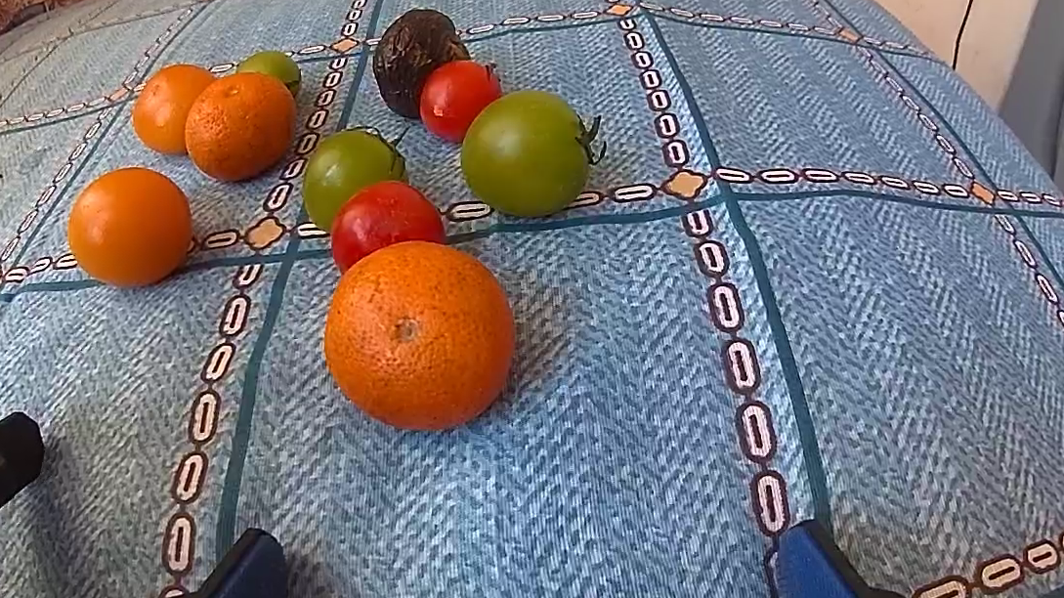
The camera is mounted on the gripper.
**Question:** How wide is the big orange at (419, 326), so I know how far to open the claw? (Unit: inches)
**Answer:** roughly 1.4in

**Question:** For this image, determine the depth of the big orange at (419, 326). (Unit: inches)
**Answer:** roughly 4.3in

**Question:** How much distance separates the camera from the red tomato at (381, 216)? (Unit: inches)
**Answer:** roughly 5.4in

